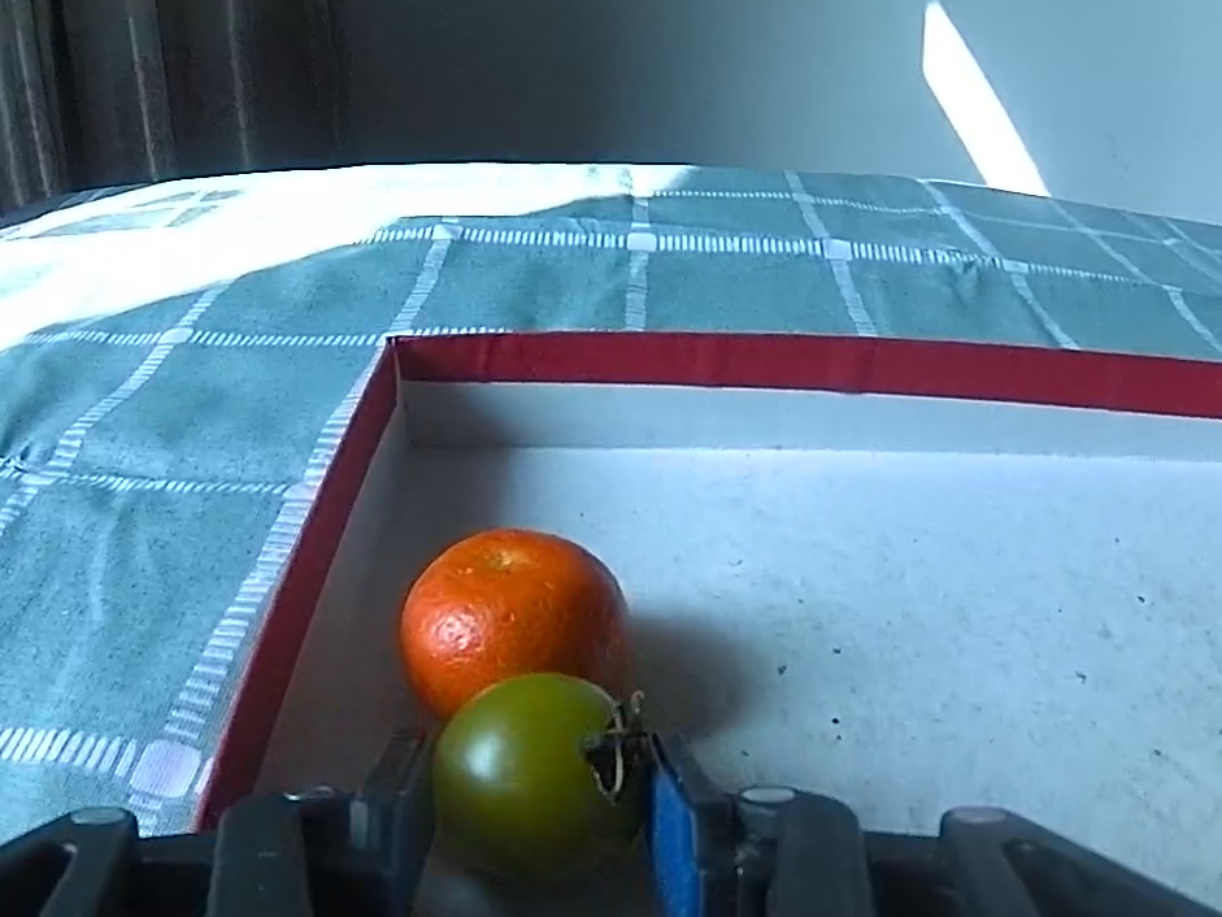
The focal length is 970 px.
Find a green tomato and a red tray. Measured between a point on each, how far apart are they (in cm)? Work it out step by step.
Green tomato: pixel (527, 792), depth ≈ 13.1 cm
Red tray: pixel (833, 366), depth ≈ 26.4 cm
Difference across the image ≈ 11.7 cm
Depth difference = 26.4 - 13.1 = 13.3 cm
Distance = √(difference across the image² + depth difference²) = √(11.7² + 13.3²) = 17.7 cm
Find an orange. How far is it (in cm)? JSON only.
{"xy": [514, 620], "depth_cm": 16.9}
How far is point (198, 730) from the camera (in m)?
0.191
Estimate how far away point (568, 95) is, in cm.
109.7
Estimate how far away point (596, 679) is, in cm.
17.2
